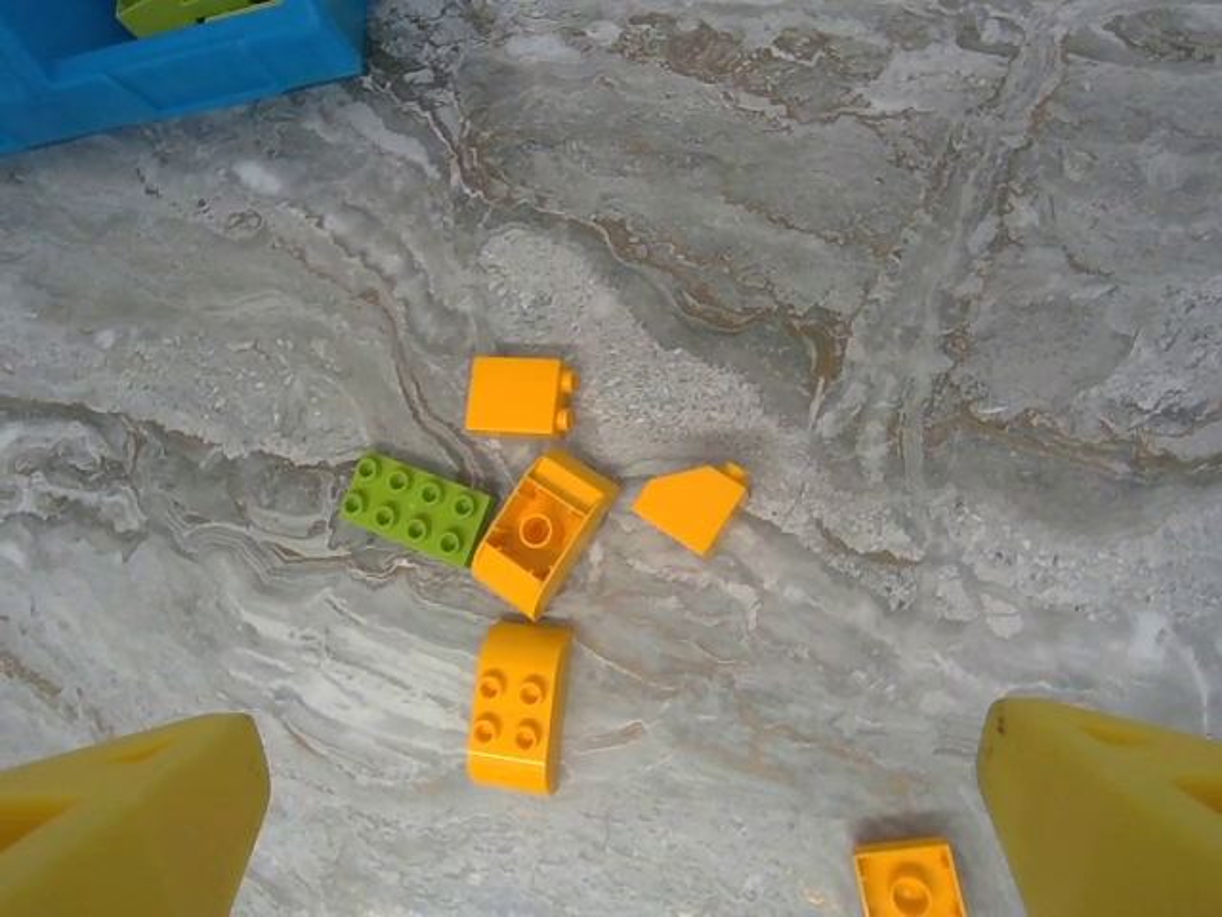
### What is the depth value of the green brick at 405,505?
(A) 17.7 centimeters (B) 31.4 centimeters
B

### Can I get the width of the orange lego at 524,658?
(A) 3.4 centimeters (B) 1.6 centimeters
A

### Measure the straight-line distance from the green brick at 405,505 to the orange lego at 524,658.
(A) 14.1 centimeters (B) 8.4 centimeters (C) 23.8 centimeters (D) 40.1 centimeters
B

